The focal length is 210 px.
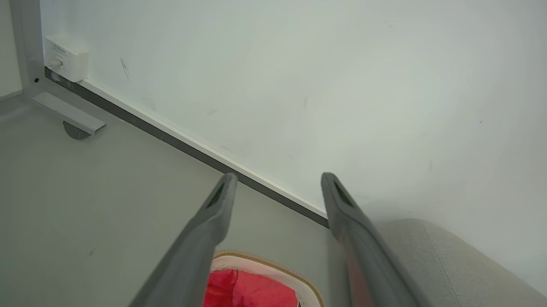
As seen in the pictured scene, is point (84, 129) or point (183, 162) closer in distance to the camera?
point (84, 129)

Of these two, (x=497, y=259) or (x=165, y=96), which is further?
(x=497, y=259)

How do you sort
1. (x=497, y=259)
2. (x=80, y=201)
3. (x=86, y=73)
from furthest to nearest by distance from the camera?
(x=497, y=259), (x=86, y=73), (x=80, y=201)

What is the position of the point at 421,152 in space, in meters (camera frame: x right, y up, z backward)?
(0.435, 0.030, -0.603)

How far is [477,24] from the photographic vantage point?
41.2 cm

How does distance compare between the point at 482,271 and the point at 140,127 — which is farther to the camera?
the point at 140,127

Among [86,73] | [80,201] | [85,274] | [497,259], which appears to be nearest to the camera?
[85,274]

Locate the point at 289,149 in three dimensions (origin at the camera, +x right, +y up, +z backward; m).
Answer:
(0.049, 0.042, -0.659)

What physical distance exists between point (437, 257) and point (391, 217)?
284mm

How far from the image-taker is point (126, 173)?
0.560 m

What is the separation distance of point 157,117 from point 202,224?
26.91 inches

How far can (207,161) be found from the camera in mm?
724

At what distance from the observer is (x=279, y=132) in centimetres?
62.7

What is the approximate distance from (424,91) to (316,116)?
0.268 meters

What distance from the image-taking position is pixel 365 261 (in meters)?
0.063

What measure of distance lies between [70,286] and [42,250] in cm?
9.0

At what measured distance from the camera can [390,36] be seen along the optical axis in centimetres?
44.9

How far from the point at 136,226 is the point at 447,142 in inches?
33.44

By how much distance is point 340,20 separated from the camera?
44.4cm

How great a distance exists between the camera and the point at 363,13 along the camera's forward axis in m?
0.432

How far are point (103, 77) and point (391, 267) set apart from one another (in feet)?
2.630

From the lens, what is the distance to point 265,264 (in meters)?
0.443

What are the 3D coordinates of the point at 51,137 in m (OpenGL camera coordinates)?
(-0.570, 0.066, -0.509)
